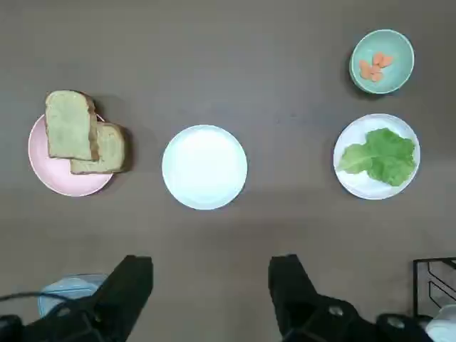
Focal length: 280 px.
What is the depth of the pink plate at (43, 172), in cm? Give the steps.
Actual span ≈ 18.3 cm
Edge pixels: (29, 137), (94, 192)
Span in the image = √((94 - 29)² + (192 - 137)²) = 85 px
Distance from the camera = focal length × actual span / span in the image = 280 × 18.3 / 85 = 60.3 cm
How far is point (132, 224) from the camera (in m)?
0.639
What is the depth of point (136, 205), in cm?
63.4
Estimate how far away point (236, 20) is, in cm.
57.9
